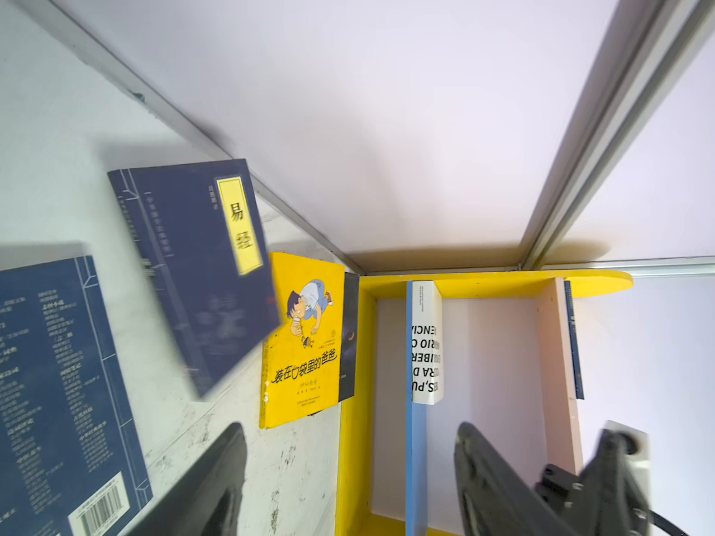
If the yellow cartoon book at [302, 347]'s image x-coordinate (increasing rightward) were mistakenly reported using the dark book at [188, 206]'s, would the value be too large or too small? too small
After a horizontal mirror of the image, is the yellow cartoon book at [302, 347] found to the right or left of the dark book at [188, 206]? left
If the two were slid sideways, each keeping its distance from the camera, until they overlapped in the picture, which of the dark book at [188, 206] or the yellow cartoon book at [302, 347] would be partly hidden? the yellow cartoon book
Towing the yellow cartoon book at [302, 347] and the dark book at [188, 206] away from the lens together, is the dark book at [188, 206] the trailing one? yes
